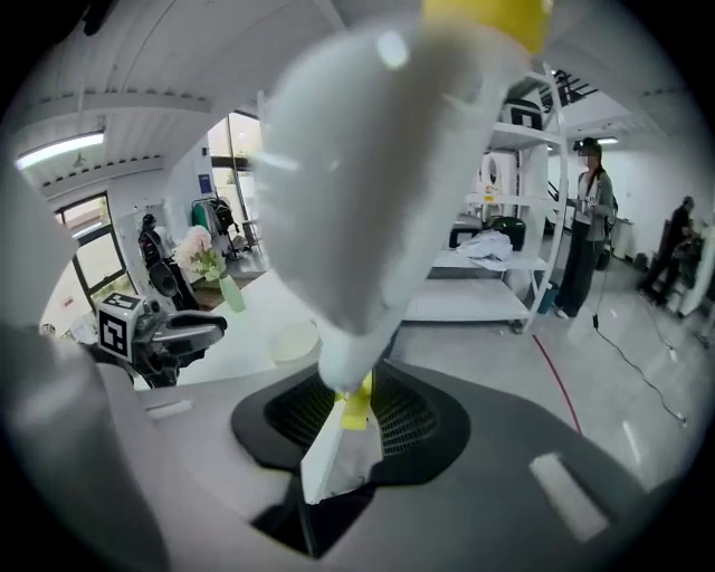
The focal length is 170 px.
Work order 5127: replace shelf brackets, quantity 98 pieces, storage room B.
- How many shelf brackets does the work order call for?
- 98 pieces
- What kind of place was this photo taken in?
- It was taken in a bright indoor workspace or lab with white walls, shelving and a smooth, pale floor.
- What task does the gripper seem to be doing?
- It seems to be holding or moving a white object with yellow parts close to the camera, near a white table.
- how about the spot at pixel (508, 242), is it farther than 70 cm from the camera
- Yes
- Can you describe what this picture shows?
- A fisheye view shows a blurry white object with yellow parts right in front of the camera, with a white table, a vase of flowers, another gripper with a black-and-white marker, white shelves and people in the room behind.
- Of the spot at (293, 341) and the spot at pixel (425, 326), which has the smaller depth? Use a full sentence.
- Weighing the spot at (293, 341) against the spot at pixel (425, 326) for camera distance, the nearer is the spot at (293, 341).
